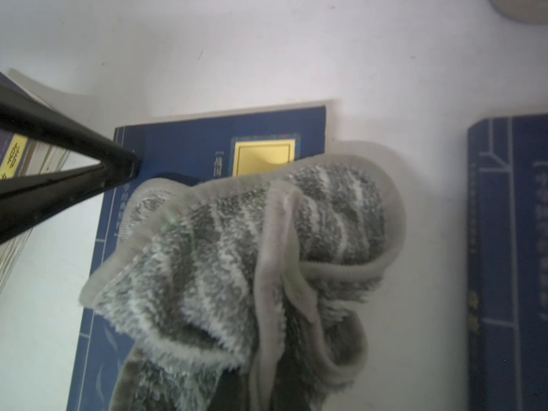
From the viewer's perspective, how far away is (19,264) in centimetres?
14.7

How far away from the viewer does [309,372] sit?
81 mm

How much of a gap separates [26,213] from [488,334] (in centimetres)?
17.9

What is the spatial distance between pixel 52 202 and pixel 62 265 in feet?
0.214

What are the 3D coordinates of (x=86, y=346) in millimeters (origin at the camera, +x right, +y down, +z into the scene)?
(-109, 76, 123)

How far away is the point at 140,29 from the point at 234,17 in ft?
0.228

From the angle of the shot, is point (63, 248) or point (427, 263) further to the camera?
point (63, 248)

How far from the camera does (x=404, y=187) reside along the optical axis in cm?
10.0

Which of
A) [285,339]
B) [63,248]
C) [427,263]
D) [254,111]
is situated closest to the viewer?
[285,339]

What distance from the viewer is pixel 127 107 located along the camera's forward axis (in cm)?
13.9

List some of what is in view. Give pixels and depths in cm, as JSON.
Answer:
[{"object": "cloth", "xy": [246, 256], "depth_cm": 7.8}, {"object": "book", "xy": [192, 142], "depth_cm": 12.2}, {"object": "yellow label", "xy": [263, 156], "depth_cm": 11.1}]

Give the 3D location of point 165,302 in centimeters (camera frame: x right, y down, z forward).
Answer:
(-3.6, 3.0, 7.2)

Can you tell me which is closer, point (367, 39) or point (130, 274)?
point (130, 274)

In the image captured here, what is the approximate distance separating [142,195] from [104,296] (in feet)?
0.190

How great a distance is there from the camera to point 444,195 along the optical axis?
0.317 ft

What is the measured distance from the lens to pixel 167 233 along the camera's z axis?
0.261ft

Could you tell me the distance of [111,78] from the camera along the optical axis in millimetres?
145

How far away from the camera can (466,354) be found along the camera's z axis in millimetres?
91
